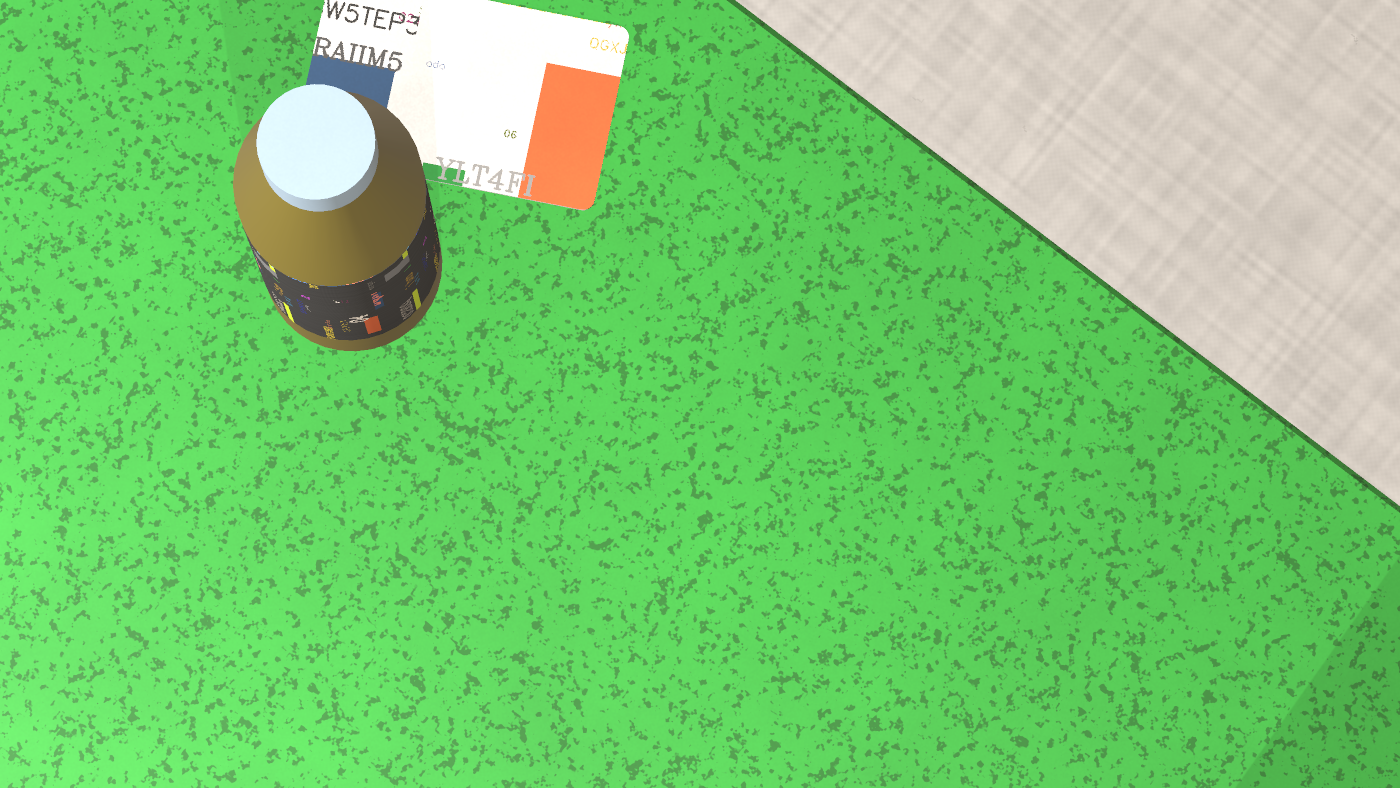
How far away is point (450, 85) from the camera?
146.1 cm

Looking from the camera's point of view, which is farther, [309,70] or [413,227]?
[309,70]

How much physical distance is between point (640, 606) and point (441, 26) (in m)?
0.174

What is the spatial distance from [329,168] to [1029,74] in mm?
867

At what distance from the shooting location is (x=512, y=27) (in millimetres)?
1464

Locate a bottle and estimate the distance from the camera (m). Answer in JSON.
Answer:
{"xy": [339, 218], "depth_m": 1.333}

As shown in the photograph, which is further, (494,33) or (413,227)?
(494,33)

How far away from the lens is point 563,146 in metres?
1.457

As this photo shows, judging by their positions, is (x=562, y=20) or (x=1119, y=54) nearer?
(x=562, y=20)

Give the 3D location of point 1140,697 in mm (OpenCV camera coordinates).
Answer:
(120, 83, 1427)

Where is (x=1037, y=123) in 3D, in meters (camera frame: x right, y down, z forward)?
(0.139, -0.111, 2.143)

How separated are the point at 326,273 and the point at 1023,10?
84.3cm

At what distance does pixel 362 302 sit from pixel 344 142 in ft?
0.274

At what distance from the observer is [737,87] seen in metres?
1.462

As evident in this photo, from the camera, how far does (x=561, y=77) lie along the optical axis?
1461 mm

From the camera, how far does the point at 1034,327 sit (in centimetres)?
144.8

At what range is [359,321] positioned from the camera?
1.410 metres

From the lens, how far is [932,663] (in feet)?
4.689
